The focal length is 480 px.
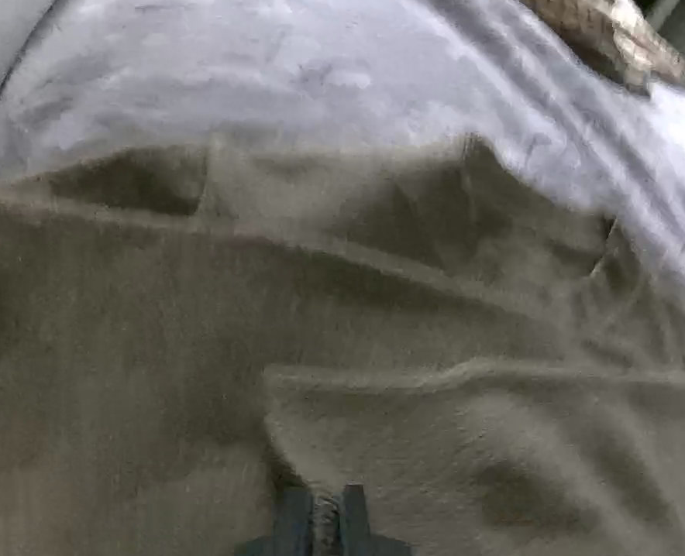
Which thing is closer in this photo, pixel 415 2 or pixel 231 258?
pixel 231 258

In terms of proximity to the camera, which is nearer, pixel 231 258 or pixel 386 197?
pixel 231 258

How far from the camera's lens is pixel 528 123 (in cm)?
27.5

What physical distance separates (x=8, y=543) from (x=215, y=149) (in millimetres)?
159

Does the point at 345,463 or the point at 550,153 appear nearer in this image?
the point at 345,463

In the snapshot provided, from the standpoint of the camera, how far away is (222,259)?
0.156 m

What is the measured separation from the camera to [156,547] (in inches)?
4.29

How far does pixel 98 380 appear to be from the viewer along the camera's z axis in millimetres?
127

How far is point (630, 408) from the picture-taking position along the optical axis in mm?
207

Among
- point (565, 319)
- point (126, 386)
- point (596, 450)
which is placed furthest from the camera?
point (565, 319)

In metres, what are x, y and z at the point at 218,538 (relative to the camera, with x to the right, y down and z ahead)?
(-0.035, 0.072, 0.116)

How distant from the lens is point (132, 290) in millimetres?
142

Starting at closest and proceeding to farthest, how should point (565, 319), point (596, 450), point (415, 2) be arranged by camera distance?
1. point (596, 450)
2. point (565, 319)
3. point (415, 2)

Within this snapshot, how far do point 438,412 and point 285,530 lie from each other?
0.270 ft

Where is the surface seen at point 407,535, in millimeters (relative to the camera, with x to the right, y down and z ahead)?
(22, 81, 135)

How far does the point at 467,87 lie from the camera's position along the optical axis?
271 millimetres

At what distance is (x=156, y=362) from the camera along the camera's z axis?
0.135 metres

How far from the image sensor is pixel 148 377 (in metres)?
0.132

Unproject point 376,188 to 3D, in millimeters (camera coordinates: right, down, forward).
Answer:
(13, -36, 188)

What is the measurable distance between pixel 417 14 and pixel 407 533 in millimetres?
317

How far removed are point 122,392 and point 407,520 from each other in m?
0.099

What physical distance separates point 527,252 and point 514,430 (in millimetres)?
97

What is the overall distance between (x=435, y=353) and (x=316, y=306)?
0.159 feet
